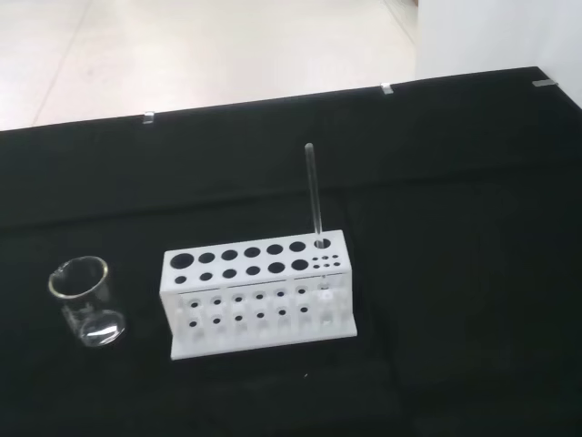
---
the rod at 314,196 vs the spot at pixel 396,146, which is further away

spot at pixel 396,146

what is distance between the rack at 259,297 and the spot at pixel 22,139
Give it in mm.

703

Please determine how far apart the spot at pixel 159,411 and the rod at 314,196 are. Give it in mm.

299

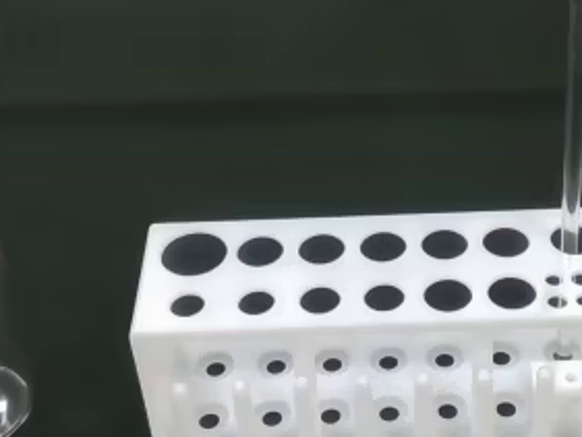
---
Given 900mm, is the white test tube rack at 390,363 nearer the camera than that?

Yep

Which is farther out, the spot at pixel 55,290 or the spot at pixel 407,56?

spot at pixel 407,56

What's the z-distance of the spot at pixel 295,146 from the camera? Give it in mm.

775

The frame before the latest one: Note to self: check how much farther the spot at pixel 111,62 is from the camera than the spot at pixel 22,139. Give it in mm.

2041

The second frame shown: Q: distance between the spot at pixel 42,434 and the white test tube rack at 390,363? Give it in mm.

178

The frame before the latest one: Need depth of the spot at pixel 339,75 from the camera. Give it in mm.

2828

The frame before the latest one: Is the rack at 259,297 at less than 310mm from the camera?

Nope

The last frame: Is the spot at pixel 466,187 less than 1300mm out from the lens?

Yep

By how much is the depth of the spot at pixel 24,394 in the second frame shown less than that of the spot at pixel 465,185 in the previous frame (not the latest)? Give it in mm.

263

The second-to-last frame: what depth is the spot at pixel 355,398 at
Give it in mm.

624

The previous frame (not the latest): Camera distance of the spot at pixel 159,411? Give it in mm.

630

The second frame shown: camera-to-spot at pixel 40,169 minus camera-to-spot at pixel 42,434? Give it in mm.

144

